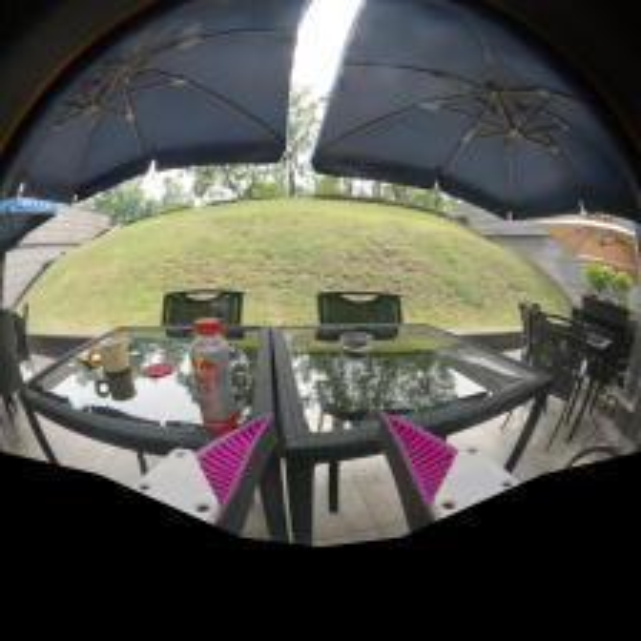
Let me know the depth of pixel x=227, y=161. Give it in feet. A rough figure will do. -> 5 feet
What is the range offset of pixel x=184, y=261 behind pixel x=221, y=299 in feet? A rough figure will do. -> 8 feet
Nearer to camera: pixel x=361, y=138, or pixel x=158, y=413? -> pixel x=158, y=413
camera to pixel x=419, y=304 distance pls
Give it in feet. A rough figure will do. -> 13 feet
